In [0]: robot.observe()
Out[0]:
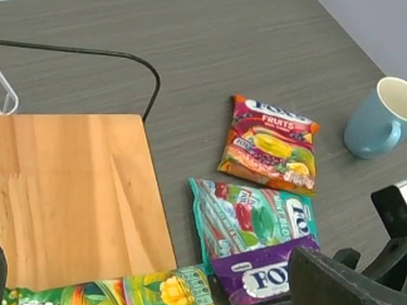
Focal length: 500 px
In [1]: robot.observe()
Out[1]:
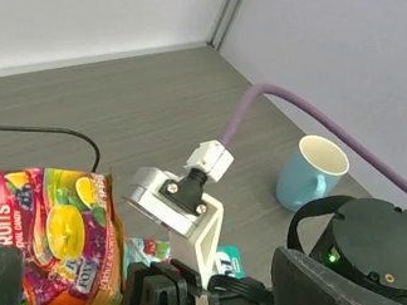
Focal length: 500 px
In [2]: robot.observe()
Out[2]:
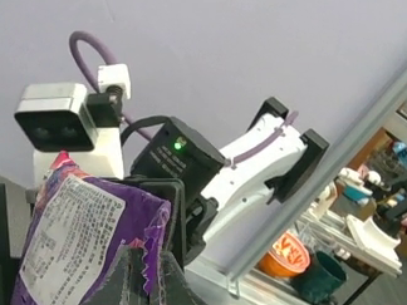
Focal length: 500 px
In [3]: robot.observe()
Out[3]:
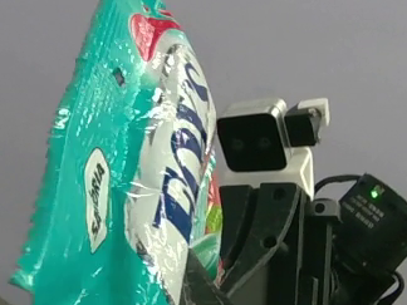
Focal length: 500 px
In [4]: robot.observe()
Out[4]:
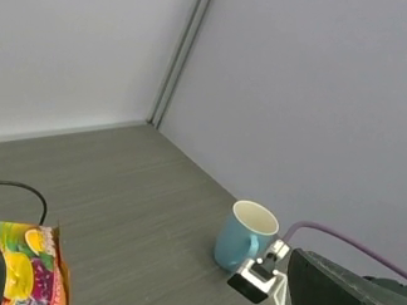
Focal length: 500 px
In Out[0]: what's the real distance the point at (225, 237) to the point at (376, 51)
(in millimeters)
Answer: 576 mm
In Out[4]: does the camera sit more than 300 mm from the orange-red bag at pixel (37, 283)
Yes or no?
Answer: yes
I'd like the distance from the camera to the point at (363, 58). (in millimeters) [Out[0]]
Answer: 931 mm
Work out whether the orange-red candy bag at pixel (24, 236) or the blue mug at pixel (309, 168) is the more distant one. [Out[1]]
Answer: the blue mug
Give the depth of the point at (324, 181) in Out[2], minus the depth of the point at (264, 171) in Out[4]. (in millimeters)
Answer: -175 mm
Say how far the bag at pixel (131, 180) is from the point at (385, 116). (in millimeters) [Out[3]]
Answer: 656 mm
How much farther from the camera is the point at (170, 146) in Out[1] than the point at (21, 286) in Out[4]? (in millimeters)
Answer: 425 mm
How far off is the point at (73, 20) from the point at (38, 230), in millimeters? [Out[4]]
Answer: 546 mm
